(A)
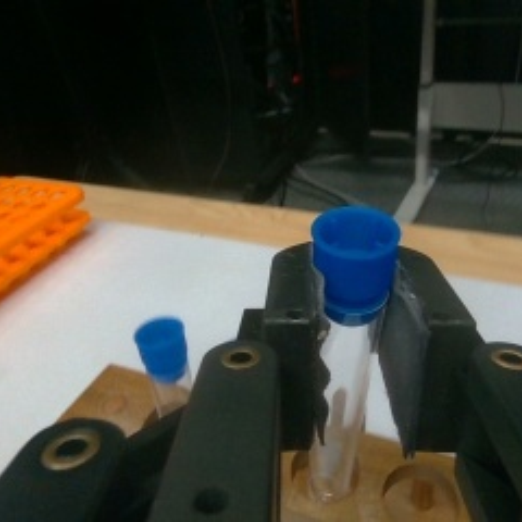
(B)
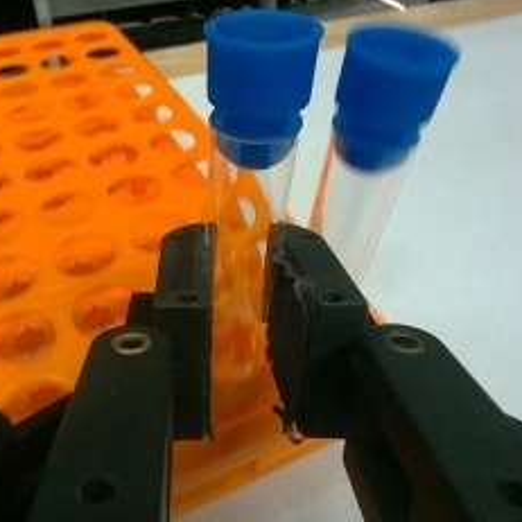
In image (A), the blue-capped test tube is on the left.
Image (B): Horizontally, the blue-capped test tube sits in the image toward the right.
